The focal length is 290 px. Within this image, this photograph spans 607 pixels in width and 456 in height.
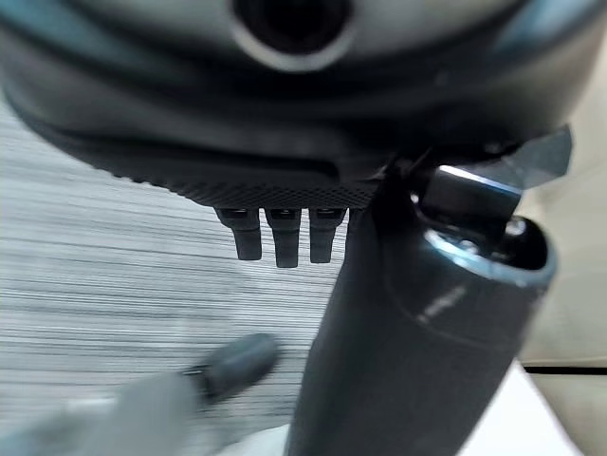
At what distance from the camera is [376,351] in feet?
0.236

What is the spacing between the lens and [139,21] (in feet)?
0.132

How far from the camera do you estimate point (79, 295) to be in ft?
1.456

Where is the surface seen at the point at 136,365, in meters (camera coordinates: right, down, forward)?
(-0.272, 0.189, 0.432)

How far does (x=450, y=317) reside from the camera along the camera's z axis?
2.38 inches

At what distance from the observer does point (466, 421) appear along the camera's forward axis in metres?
0.075

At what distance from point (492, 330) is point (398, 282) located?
0.021m

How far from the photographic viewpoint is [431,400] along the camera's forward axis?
7.2cm

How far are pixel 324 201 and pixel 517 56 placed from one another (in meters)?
0.052

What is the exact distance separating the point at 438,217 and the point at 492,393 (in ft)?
0.152

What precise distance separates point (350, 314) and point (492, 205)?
4.2 centimetres

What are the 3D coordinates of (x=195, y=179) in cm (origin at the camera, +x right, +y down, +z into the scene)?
(-2.8, -1.4, 6.6)

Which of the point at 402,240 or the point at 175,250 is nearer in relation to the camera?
the point at 402,240

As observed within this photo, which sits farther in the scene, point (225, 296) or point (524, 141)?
point (225, 296)

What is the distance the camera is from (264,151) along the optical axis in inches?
2.33

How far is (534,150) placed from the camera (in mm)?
64

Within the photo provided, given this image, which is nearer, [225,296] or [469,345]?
[469,345]

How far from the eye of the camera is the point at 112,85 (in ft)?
0.154

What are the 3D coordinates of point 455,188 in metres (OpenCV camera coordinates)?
(0.029, -0.011, 0.060)

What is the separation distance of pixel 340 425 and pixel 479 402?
0.135ft
